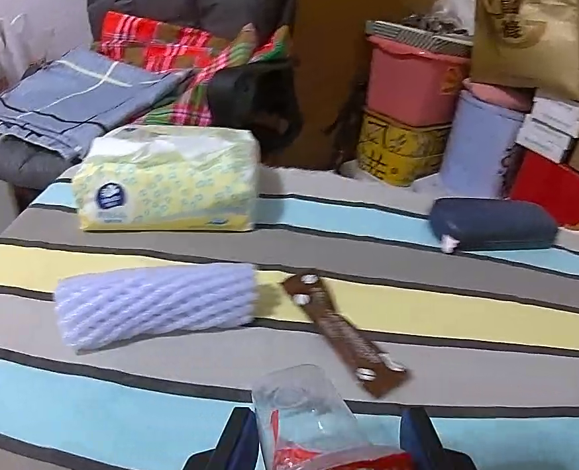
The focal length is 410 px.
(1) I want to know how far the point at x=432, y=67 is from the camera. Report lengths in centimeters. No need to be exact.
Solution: 85 cm
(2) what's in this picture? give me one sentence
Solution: a gripper over a striped tablecloth holds something clear and red, with a pack of tissues, a foam mesh sleeve, a brown strip with metal snaps and a dark case on the table, and a cluttered room behind.
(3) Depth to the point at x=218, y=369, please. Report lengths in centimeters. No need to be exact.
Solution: 19 cm
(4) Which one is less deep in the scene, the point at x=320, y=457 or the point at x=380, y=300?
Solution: The point at x=320, y=457
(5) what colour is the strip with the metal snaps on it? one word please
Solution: brown
